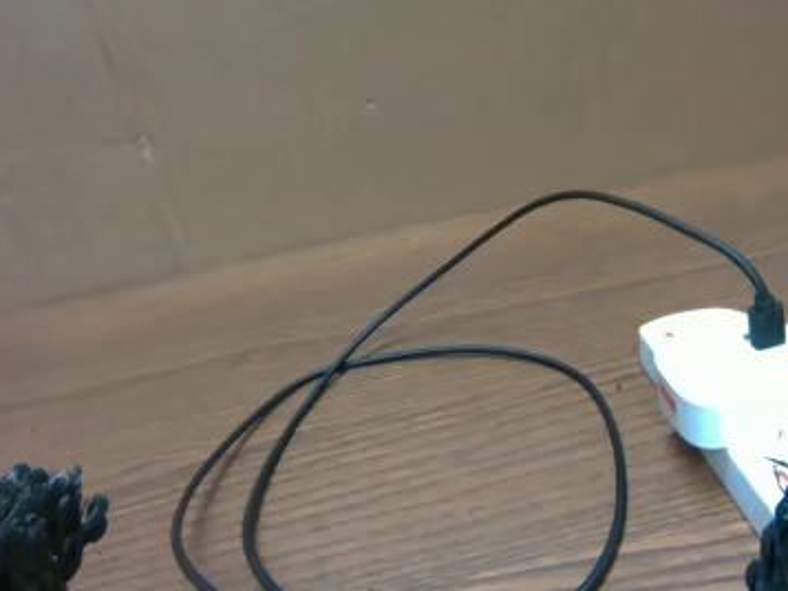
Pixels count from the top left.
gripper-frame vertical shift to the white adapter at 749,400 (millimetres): 110 down
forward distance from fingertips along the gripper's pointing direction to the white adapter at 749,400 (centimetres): 17
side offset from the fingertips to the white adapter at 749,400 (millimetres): 130 right
